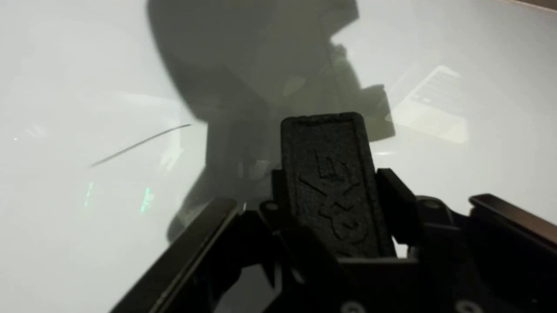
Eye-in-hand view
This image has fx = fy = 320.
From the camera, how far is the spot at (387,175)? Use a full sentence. Measured from the camera, the spot at (387,175) is 6.0 in away.
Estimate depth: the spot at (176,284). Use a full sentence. The depth of the spot at (176,284) is 3.3 in.
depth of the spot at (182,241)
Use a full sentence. The distance between the camera and the spot at (182,241) comes out to 4.0 in.
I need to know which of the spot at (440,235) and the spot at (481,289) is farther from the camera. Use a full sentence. Comparing the spot at (481,289) and the spot at (440,235), the more distant object is the spot at (440,235).
